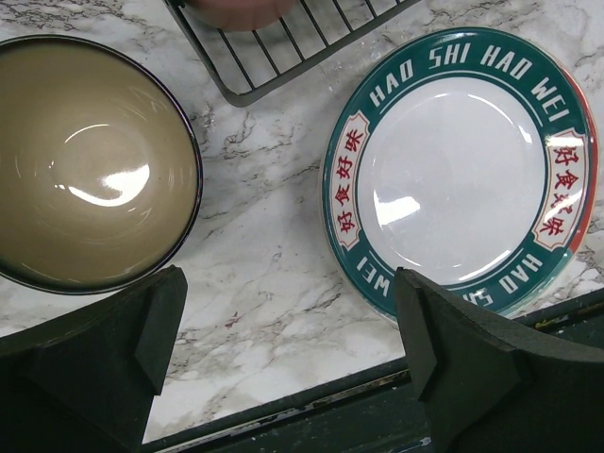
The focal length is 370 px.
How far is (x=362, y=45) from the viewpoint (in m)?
0.254

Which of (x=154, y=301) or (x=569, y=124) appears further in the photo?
(x=569, y=124)

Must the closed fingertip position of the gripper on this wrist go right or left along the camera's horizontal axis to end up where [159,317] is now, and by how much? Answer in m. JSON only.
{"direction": "left", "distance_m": 0.043}

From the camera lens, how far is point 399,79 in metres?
0.234

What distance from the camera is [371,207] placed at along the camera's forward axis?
10.12 inches

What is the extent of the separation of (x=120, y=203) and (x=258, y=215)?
0.295ft

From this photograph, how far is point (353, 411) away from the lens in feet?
1.023

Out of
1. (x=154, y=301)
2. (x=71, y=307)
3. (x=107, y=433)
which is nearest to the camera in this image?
(x=107, y=433)

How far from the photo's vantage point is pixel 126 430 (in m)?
0.104

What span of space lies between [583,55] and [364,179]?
0.206 meters

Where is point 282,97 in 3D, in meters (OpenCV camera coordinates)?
(-0.015, -0.091, 0.251)

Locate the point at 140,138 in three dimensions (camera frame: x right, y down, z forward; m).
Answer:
(-0.104, -0.058, 0.231)

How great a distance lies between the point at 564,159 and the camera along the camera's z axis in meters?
0.267

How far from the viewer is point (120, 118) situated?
21.6 cm

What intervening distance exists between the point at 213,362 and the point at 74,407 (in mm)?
210

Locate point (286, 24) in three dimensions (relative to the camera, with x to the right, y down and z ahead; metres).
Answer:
(-0.012, -0.136, 0.241)

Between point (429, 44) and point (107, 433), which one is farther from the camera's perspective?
point (429, 44)

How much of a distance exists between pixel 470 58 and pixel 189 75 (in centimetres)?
18.4

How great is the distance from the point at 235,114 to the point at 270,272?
4.48 inches

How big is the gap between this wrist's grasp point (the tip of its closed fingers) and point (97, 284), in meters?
0.111

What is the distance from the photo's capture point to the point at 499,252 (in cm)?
28.1

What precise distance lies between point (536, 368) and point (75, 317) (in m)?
0.101

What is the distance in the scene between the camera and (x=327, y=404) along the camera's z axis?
30.6cm

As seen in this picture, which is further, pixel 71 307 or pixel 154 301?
pixel 71 307

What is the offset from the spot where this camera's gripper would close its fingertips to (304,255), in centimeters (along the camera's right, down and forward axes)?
(0.6, -0.1, 12.7)

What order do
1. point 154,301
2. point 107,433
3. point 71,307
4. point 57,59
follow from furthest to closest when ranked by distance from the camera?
point 71,307, point 57,59, point 154,301, point 107,433

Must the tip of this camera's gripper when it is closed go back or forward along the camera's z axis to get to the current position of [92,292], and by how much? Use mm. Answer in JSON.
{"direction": "forward", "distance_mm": 41}
